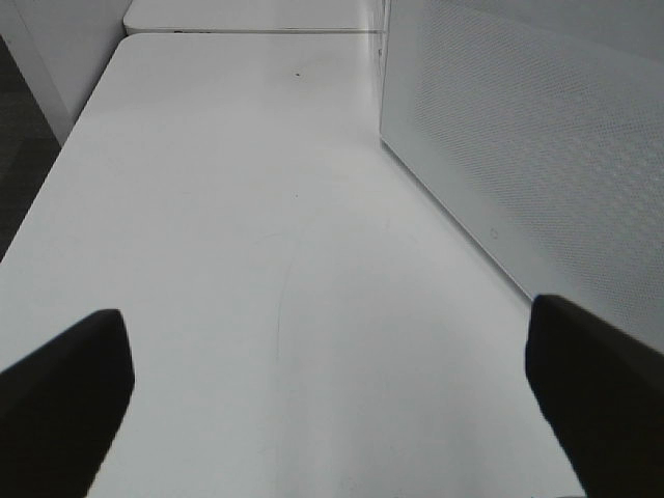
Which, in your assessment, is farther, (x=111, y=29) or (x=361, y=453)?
(x=111, y=29)

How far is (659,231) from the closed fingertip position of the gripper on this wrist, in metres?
0.238

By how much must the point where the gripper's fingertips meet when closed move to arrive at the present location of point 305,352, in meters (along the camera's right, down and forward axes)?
(-0.019, 0.064, 0.270)

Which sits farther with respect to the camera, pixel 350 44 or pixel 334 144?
pixel 350 44

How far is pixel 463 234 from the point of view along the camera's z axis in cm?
46.4

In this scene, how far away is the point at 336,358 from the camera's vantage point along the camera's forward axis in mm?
387

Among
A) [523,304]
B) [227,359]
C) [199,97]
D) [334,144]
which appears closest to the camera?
[227,359]

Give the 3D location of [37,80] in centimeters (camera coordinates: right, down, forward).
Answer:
(-30.4, -15.2, 53.8)

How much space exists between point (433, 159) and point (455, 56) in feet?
0.345

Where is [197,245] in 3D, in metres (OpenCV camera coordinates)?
(-0.119, 0.017, 0.460)

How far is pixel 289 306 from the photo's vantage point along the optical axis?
0.417 m

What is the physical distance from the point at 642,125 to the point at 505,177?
120mm

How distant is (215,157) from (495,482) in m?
0.388

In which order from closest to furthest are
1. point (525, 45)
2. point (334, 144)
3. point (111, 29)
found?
1. point (525, 45)
2. point (334, 144)
3. point (111, 29)

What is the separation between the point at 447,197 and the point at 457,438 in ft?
0.682

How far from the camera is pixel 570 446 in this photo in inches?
4.18

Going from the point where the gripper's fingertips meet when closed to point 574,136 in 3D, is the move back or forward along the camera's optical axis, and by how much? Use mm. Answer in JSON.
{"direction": "forward", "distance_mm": 187}

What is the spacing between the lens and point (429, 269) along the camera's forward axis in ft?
1.442

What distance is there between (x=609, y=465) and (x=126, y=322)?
384 mm

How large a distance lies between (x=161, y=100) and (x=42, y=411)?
0.568 m

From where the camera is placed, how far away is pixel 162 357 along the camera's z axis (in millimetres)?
390

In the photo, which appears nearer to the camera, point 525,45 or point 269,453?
point 525,45

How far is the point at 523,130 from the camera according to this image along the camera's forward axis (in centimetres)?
34.4

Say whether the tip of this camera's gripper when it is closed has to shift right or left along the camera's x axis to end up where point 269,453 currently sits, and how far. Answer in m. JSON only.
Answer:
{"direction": "left", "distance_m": 0.040}

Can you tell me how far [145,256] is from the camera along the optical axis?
453mm

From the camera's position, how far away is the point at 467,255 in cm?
44.9

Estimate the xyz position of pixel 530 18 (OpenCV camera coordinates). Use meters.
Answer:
(0.118, -0.123, 0.305)
